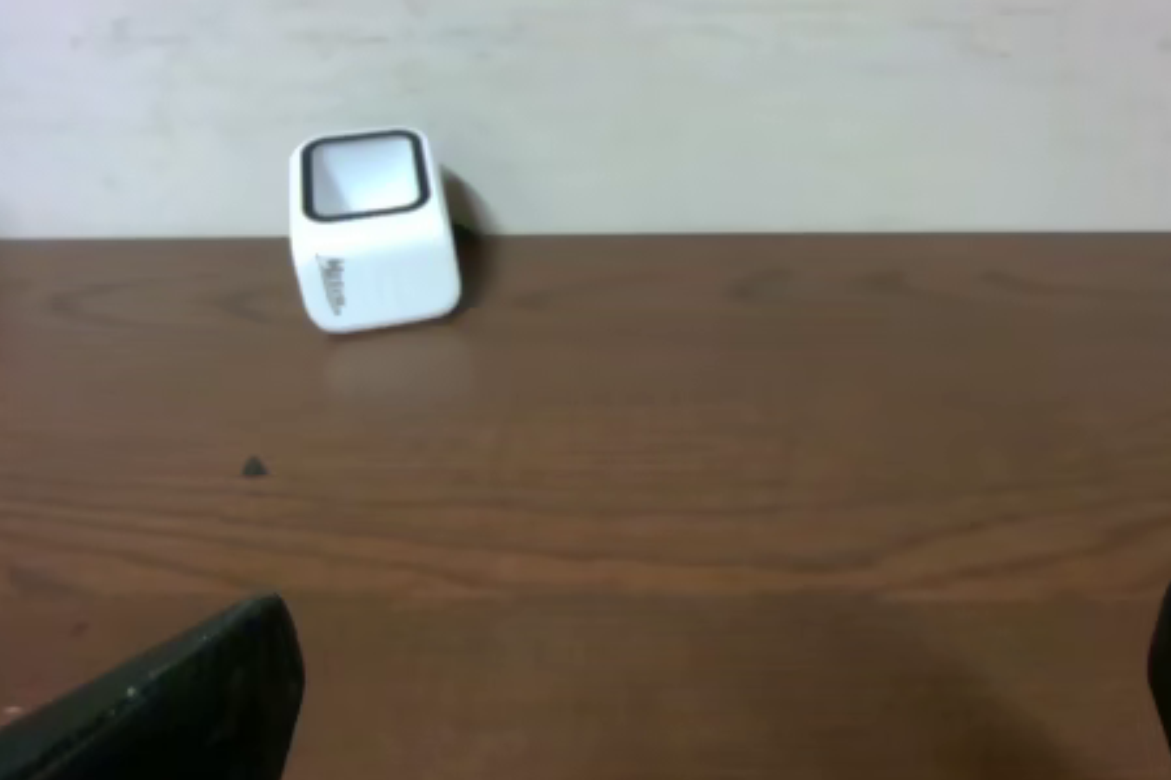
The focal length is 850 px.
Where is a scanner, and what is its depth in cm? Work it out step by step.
Location: (374, 233)
Edge pixels: (294, 241), (446, 216)
Apparent span = √((446 − 294)² + (241 − 216)²) = 154 px
Physical span ≈ 8.2 cm
Depth = focal length × physical span / apparent span = 850 × 8.2 / 154 = 45.3 cm
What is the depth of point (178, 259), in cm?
59.2
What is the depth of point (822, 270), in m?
0.553
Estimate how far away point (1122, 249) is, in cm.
57.4
